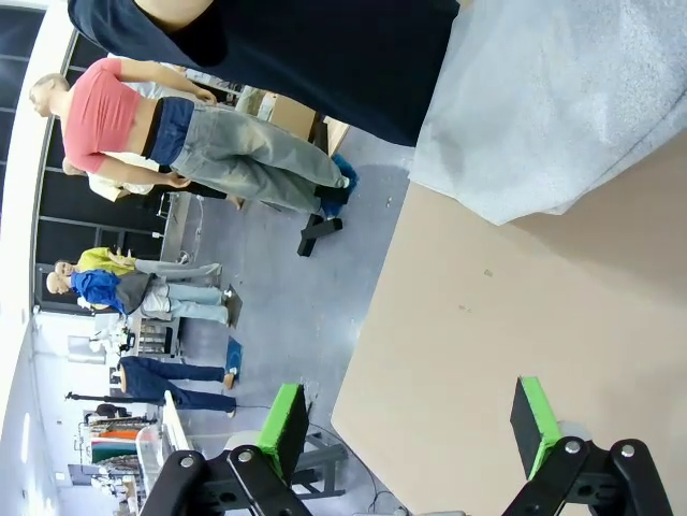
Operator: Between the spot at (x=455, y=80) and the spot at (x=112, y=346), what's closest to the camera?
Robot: the spot at (x=455, y=80)
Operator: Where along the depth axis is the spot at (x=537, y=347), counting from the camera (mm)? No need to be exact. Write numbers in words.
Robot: three hundred ninety-one millimetres
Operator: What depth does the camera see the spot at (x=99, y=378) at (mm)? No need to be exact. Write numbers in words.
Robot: five thousand two hundred eighty-four millimetres
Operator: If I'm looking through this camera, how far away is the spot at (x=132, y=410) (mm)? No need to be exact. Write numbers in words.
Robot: four thousand five hundred forty-seven millimetres
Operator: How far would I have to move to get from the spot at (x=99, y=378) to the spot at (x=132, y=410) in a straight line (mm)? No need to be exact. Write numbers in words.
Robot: one thousand three hundred fourteen millimetres
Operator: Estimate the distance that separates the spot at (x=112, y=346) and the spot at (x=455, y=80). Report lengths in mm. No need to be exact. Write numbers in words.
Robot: five thousand two hundred thirty-five millimetres
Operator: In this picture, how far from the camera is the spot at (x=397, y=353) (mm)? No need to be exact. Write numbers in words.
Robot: five hundred sixty-five millimetres
